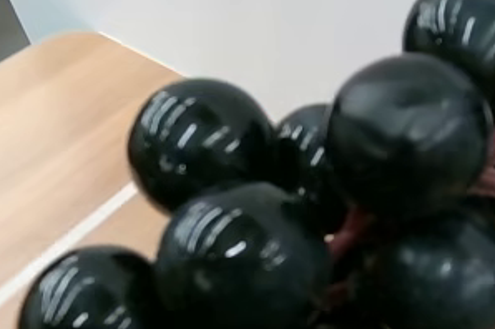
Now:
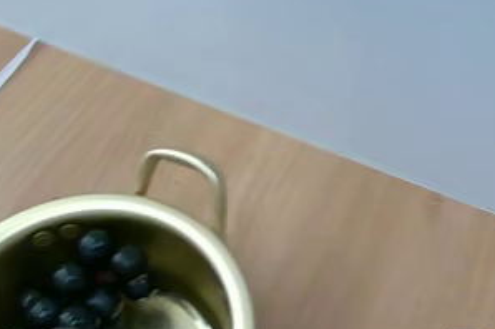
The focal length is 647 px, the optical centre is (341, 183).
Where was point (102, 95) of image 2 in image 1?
hidden
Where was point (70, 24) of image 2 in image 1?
hidden
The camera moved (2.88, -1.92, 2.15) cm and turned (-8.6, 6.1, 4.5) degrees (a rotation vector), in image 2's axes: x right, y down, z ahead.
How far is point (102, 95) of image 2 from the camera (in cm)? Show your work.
In image 1: hidden, so can't triangulate
Depth by eye ≈ 47.0 cm
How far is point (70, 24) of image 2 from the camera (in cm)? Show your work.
In image 1: hidden, so can't triangulate
Depth by eye ≈ 50.7 cm
